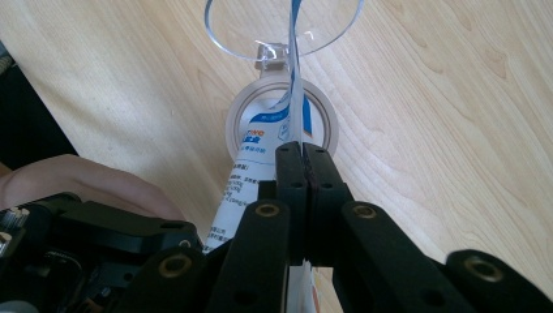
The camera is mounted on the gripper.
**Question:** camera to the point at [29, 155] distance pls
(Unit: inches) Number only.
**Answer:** 12.2

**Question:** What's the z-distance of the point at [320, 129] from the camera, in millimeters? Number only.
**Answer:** 202

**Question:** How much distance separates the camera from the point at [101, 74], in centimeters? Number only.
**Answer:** 27.2

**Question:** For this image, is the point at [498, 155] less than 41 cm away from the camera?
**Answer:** yep

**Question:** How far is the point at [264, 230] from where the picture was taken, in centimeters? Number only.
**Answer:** 6.6

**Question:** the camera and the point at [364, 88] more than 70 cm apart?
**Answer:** nope

